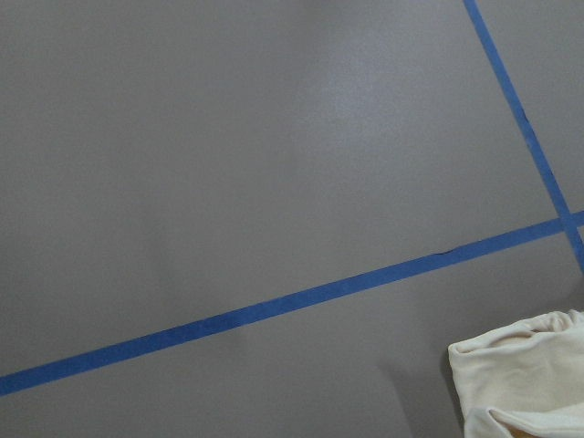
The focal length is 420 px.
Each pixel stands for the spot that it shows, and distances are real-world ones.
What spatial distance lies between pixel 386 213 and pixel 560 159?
0.460 feet

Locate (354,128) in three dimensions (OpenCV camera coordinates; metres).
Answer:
(0.043, -0.064, 0.292)

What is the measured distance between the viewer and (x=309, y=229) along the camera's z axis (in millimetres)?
271

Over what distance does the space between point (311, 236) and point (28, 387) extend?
18.1 cm

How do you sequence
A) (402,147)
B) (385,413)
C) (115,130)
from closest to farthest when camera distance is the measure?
(385,413) → (115,130) → (402,147)

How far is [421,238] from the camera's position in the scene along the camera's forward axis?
0.279m

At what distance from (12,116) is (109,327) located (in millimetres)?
148

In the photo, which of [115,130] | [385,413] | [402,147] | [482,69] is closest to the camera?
[385,413]

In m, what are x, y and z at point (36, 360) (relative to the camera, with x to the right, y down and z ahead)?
(-0.142, 0.078, 0.235)

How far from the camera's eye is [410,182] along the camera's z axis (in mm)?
287

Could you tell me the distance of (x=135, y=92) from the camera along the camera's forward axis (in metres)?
0.280

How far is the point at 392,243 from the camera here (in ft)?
0.905

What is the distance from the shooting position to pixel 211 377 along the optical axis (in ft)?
0.800

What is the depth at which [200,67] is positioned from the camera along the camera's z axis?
290 mm

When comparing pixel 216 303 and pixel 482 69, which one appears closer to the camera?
pixel 216 303

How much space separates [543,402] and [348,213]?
16.3cm

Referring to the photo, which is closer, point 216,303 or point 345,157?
point 216,303

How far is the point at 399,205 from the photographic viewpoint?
0.927 feet

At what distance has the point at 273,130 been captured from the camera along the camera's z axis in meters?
0.285

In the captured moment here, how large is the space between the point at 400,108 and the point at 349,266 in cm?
12.0

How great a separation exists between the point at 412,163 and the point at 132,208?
0.186 m

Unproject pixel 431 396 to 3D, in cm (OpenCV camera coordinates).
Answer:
(8.4, 10.5, 25.6)
